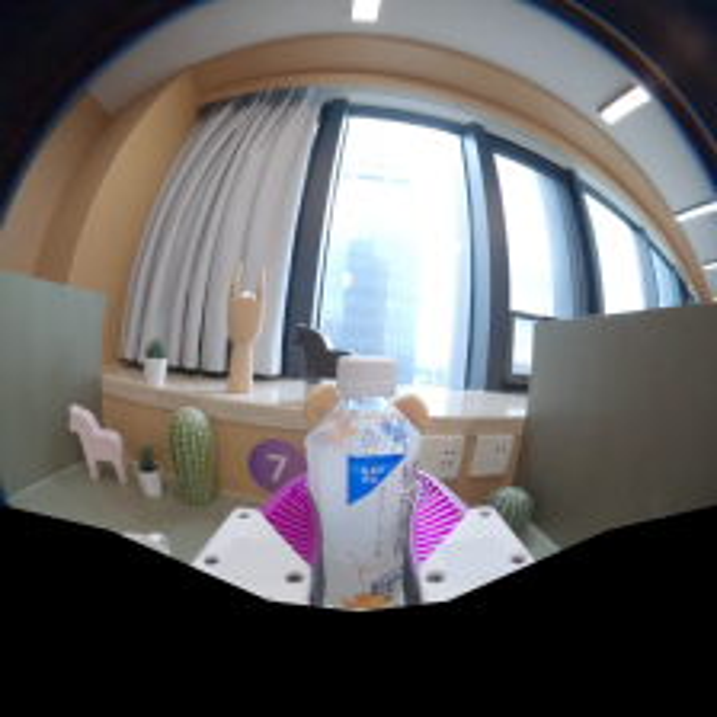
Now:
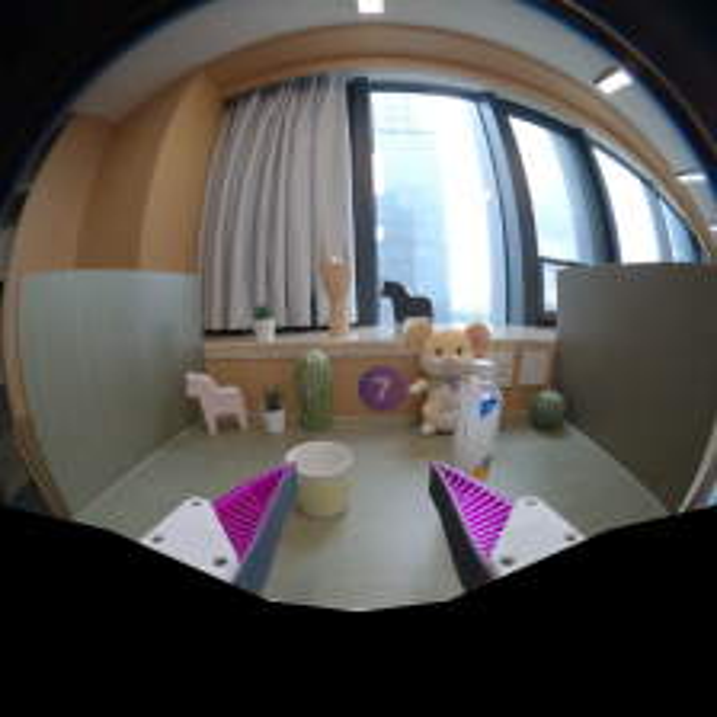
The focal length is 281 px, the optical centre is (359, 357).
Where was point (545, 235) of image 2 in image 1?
[520, 289]
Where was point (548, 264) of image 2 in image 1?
[521, 318]
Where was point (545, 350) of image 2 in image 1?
[510, 432]
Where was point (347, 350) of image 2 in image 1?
[235, 412]
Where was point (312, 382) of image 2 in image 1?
[186, 446]
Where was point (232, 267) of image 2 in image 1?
[152, 292]
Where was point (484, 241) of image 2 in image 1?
[448, 292]
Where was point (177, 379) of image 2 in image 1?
[68, 409]
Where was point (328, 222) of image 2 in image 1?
[261, 252]
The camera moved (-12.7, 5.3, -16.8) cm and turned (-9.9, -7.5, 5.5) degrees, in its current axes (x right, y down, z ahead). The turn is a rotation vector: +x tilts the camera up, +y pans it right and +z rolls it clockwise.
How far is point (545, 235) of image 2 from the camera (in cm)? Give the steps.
Same point in image 1: (520, 289)
Lens distortion: too large to triangulate
Depth ≈ 111.8 cm
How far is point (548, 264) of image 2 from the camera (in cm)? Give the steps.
Same point in image 1: (521, 318)
Lens distortion: too large to triangulate
Depth ≈ 109.8 cm
